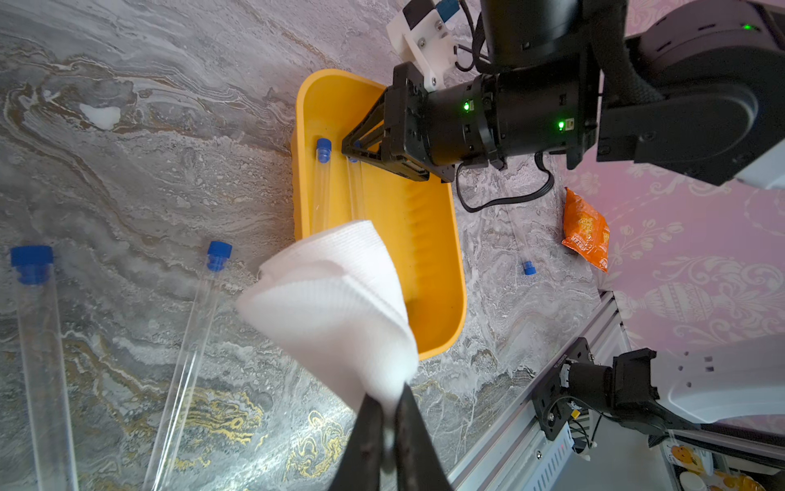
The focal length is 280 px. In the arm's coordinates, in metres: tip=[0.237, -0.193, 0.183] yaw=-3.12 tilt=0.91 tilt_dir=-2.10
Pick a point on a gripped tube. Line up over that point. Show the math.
Gripped tube: at (356, 190)
Spot straight below the gripper: (274, 353)
Error right in the image ~ 0.069 m
Error up in the image ~ 0.155 m
Image right, in the arm's axes = (cos(yaw), sin(yaw)) = (cos(-3.12), sin(-3.12)) = (-1.000, -0.022)
Image up, in the arm's axes = (-sin(yaw), cos(yaw)) = (0.022, -1.000)
Move = error right * image right + error up * image up = 0.069 * (-1.000, -0.022) + 0.155 * (0.022, -1.000) = (-0.066, -0.157) m
New position = tip + move = (0.237, -0.193) + (-0.066, -0.157) = (0.171, -0.350) m
Length of the move = sqrt((-0.066)**2 + (-0.157)**2) = 0.170 m
Lined up before the move (within 0.02 m)? 0.170 >= 0.02, so no
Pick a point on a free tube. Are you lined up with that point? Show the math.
Free tube: at (321, 187)
Spot straight below the gripper: (274, 353)
Error right in the image ~ 0.026 m
Error up in the image ~ 0.144 m
Image right, in the arm's axes = (cos(yaw), sin(yaw)) = (cos(-3.12), sin(-3.12)) = (-1.000, -0.022)
Image up, in the arm's axes = (-sin(yaw), cos(yaw)) = (0.022, -1.000)
Move = error right * image right + error up * image up = 0.026 * (-1.000, -0.022) + 0.144 * (0.022, -1.000) = (-0.023, -0.145) m
New position = tip + move = (0.237, -0.193) + (-0.023, -0.145) = (0.214, -0.338) m
Length of the move = sqrt((-0.023)**2 + (-0.145)**2) = 0.147 m
Lined up (within 0.02 m)? 0.147 >= 0.02, so no
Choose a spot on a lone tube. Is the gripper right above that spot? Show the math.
Lone tube: at (520, 243)
Spot straight below the gripper: (274, 353)
Error right in the image ~ 0.385 m
Error up in the image ~ 0.146 m
Image right, in the arm's axes = (cos(yaw), sin(yaw)) = (cos(-3.12), sin(-3.12)) = (-1.000, -0.022)
Image up, in the arm's axes = (-sin(yaw), cos(yaw)) = (0.022, -1.000)
Move = error right * image right + error up * image up = 0.385 * (-1.000, -0.022) + 0.146 * (0.022, -1.000) = (-0.382, -0.154) m
New position = tip + move = (0.237, -0.193) + (-0.382, -0.154) = (-0.145, -0.347) m
Length of the move = sqrt((-0.382)**2 + (-0.154)**2) = 0.412 m
Lined up (within 0.02 m)? 0.412 >= 0.02, so no
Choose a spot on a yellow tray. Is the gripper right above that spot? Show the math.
Yellow tray: at (424, 255)
Spot straight below the gripper: (274, 353)
Error right in the image ~ 0.151 m
Error up in the image ~ 0.094 m
Image right, in the arm's axes = (cos(yaw), sin(yaw)) = (cos(-3.12), sin(-3.12)) = (-1.000, -0.022)
Image up, in the arm's axes = (-sin(yaw), cos(yaw)) = (0.022, -1.000)
Move = error right * image right + error up * image up = 0.151 * (-1.000, -0.022) + 0.094 * (0.022, -1.000) = (-0.149, -0.097) m
New position = tip + move = (0.237, -0.193) + (-0.149, -0.097) = (0.088, -0.290) m
Length of the move = sqrt((-0.149)**2 + (-0.097)**2) = 0.178 m
Lined up (within 0.02 m)? 0.178 >= 0.02, so no
